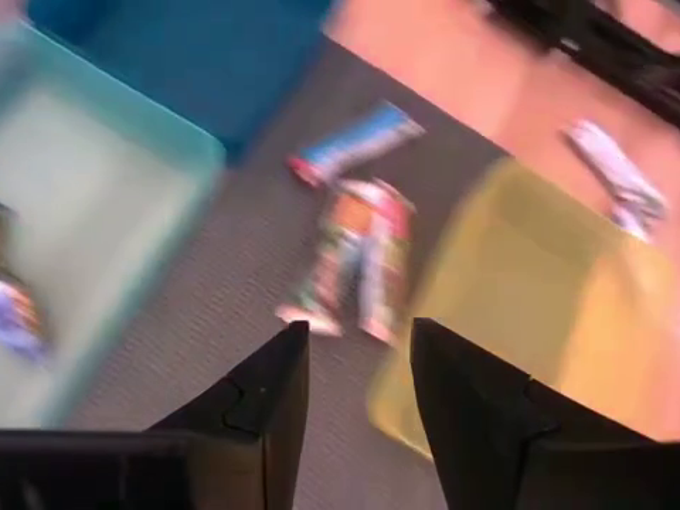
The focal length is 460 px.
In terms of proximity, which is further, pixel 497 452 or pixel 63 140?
pixel 63 140

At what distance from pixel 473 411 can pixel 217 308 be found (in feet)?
0.988

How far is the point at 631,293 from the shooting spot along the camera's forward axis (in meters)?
0.486

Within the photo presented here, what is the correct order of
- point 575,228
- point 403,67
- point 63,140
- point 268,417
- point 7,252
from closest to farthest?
point 268,417
point 7,252
point 63,140
point 575,228
point 403,67

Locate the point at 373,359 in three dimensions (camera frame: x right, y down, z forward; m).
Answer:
(0.026, 0.085, 0.378)

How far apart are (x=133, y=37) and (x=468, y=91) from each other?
0.335 m

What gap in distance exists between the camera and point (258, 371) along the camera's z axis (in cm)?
7.4

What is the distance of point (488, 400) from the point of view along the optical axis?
0.068 m

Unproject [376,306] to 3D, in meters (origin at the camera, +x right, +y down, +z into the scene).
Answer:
(0.028, 0.042, 0.375)

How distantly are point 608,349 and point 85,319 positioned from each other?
0.464 metres

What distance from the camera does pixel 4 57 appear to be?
1.030 ft

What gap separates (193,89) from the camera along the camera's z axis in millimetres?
396

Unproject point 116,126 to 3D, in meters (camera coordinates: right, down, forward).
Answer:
(-0.182, -0.104, 0.359)

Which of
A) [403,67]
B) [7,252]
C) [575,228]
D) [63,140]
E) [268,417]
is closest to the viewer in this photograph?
[268,417]

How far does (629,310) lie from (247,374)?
0.509 metres

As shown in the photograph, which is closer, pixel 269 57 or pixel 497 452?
pixel 497 452

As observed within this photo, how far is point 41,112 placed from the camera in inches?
13.66

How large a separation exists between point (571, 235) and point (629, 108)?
248mm

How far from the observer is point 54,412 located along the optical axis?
0.958ft

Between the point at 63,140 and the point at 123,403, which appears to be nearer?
the point at 123,403

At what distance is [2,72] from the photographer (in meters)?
0.318

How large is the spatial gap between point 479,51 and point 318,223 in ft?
0.951

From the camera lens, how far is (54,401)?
0.965 ft
